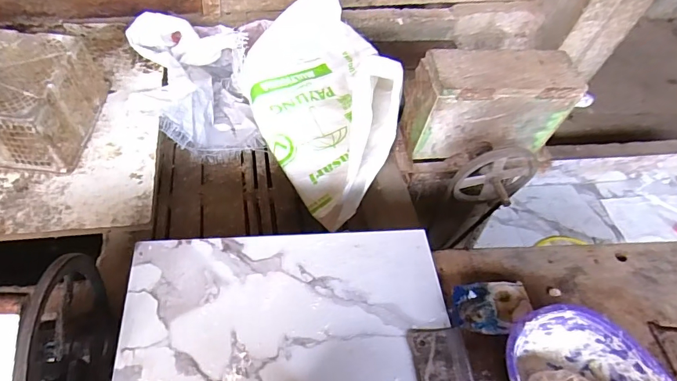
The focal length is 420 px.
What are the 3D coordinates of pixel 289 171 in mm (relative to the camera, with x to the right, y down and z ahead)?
(-134, -51, 1123)

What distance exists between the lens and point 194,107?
49.09 inches

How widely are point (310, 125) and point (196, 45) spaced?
1.470 feet

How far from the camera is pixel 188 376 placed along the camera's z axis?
57.4cm

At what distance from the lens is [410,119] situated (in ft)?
3.592

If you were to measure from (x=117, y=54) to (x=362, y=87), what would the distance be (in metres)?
0.785

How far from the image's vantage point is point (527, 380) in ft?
2.047

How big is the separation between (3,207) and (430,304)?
0.948 m

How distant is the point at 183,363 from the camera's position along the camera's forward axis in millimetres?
583

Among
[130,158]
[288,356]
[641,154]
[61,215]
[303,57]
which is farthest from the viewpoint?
[641,154]

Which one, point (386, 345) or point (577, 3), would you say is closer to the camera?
point (386, 345)

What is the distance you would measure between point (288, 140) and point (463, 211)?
56.2 cm

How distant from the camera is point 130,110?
1116mm

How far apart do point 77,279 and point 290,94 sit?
2.525 feet

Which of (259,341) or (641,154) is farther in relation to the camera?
(641,154)

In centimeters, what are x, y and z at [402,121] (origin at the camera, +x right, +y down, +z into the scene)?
(16.6, -18.3, 113.7)

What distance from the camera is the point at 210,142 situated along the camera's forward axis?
1.298 meters

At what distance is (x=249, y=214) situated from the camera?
1.201m

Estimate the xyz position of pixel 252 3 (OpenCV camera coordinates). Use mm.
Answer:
(-306, -657, 1485)

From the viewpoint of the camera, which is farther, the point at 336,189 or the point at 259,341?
the point at 336,189

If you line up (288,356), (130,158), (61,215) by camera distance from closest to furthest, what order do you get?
1. (288,356)
2. (61,215)
3. (130,158)

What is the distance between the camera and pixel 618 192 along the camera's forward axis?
6.774 ft

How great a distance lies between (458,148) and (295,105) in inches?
18.10
